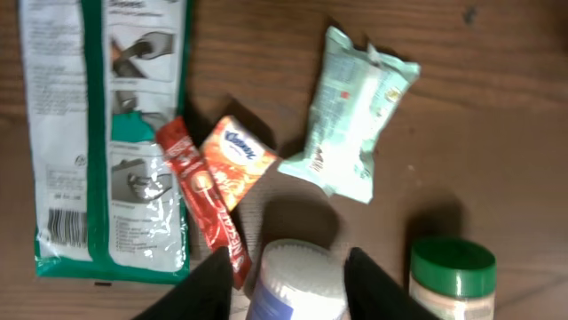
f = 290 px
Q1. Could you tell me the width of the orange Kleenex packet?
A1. 2.0 inches

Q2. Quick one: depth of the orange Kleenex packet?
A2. 9.0 inches

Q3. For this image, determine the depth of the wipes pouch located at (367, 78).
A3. 8.8 inches

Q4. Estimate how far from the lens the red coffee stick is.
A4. 8.2 inches

